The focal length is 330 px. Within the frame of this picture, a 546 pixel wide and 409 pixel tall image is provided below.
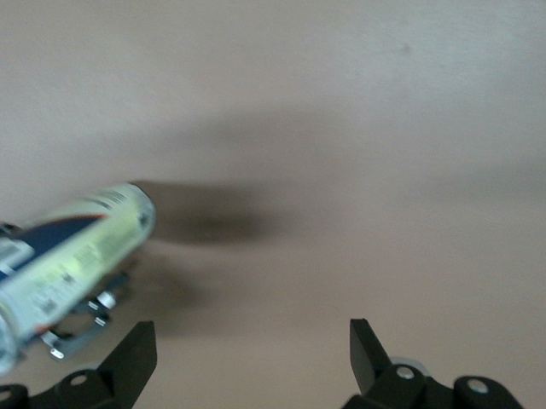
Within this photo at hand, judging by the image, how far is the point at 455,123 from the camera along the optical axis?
323 mm

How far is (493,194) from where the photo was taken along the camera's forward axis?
1.112 feet

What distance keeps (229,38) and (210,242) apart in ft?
0.743

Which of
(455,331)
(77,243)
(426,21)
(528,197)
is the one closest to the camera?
(77,243)

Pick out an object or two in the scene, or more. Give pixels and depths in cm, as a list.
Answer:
- tube (72, 255): 26.4 cm

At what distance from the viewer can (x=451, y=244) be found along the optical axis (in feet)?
1.186

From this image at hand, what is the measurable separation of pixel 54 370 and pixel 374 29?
63.1 cm

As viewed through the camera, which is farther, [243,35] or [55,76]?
[55,76]

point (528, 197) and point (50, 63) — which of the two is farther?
point (50, 63)

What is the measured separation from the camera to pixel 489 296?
0.375 m

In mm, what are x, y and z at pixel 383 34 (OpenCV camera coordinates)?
(102, -161, 307)

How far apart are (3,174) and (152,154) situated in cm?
20.0

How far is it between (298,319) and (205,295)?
124 millimetres

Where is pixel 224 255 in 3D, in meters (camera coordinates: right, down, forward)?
(-0.061, 0.060, 0.405)

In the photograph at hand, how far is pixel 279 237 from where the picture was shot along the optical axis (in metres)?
0.388

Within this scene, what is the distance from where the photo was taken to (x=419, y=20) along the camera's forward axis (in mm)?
299

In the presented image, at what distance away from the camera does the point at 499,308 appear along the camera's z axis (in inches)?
14.89

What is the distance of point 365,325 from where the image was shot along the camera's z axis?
0.139 m
